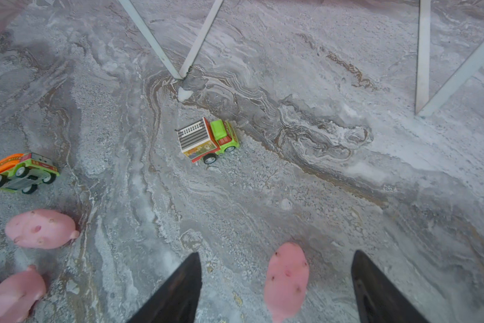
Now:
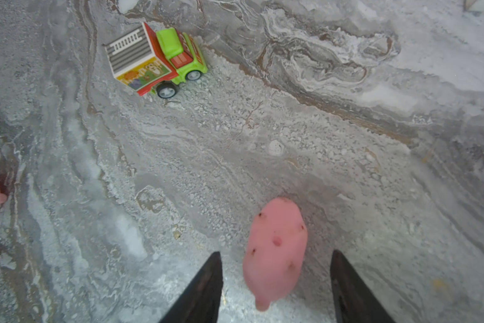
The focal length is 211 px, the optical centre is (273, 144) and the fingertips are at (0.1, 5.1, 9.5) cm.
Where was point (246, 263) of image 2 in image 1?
[266, 288]
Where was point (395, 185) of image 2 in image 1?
[373, 236]
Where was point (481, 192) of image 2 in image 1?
[434, 245]
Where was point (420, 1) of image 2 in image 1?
[385, 106]
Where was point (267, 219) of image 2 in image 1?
[280, 256]
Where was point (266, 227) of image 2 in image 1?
[280, 262]
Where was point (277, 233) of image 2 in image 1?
[288, 267]
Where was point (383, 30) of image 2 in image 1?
[361, 124]
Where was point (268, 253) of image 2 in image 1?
[281, 281]
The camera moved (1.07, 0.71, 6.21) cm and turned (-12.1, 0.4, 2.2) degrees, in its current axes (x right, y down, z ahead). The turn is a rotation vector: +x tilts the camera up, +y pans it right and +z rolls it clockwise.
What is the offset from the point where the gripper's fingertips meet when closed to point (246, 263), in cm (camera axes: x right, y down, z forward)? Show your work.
Match in image 1: (266, 288)
Lens distortion: small, but non-square pixels can throw off triangulation
Depth ≈ 9.9 cm
Right of the camera ≈ -1.3 cm
Down from the camera ≈ 5.2 cm
From the fingertips = (right, down, depth) − fingertips = (-1.3, 5.2, 9.9) − (0.1, 5.1, 9.5) = (-1.4, 0.1, 0.4) cm
If I closed now, would that point be between the fingertips? yes
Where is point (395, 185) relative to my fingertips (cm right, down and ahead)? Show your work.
Match in image 1: (373, 236)
Lens distortion: small
With the camera's turn undone = (373, 236) rotated by (12.1, -0.4, -2.2) degrees = (367, 183)
Disparity in x = 367 − 395 = -28 px
Pixels from centre = 367 − 273 = 94 px
Depth = (focal length × move right − pixels from centre × move ahead) / disparity = (211 × 1.07 − 94 × 6.21) / (-28) = (225.77 − 583.74) / (-28) = -357.97 / (-28) = 12.8 cm
Right of the camera ≈ 7.4 cm
Down from the camera ≈ 2.3 cm
From the fingertips = (right, down, depth) − fingertips = (7.4, 2.3, 12.8) − (0.1, 5.1, 9.5) = (7.3, -2.8, 3.3) cm
If I closed now, would that point be between the fingertips? no
